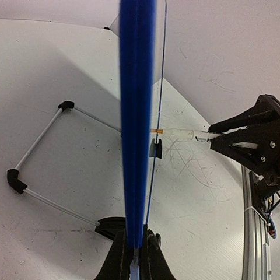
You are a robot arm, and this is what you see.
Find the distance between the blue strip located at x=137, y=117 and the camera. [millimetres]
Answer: 39 mm
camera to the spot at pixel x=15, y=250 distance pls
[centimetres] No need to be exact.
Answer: 13 cm
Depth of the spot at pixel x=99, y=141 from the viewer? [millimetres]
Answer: 279 mm
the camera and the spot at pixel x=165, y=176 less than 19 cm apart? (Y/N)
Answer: N
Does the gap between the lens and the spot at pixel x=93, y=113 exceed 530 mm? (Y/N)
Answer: N
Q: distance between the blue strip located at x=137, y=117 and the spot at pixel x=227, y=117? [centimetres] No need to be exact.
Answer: 72 cm
